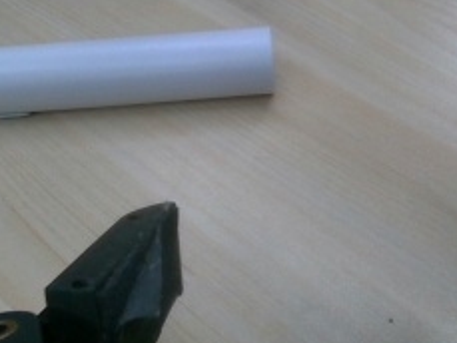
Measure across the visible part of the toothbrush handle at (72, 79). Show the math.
Physical size ≈ 2.5 cm
Edge pixels: (70, 43), (75, 109)
Size in pixels = √((75 - 70)² + (109 - 43)²) = 66 px
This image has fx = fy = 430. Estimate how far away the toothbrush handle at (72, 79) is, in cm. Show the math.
Distance = focal length × physical size / size in pixels = 430 × 2.5 / 66 = 16.3 cm
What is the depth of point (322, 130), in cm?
17.2
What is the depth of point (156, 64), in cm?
16.3
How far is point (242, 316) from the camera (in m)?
0.138
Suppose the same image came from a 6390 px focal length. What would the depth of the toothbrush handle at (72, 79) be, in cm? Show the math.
Distance = focal length × physical size / size in pixels = 6390 × 2.5 / 66 = 242.0 cm
